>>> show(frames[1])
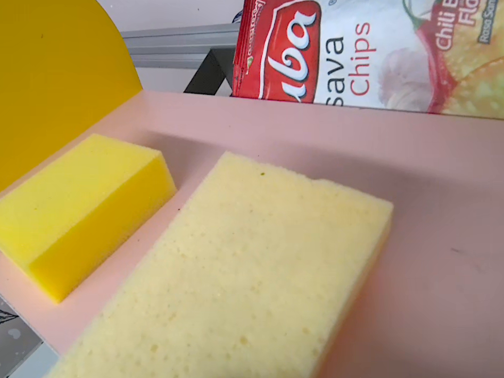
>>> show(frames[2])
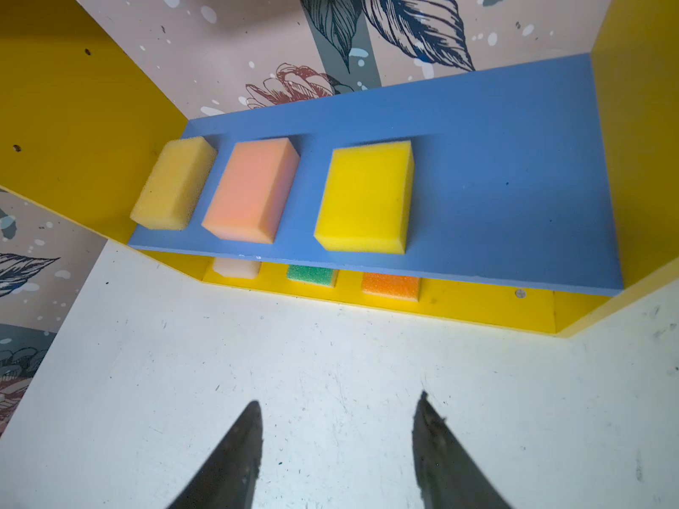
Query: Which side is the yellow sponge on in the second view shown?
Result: Left.
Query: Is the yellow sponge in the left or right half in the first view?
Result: Left.
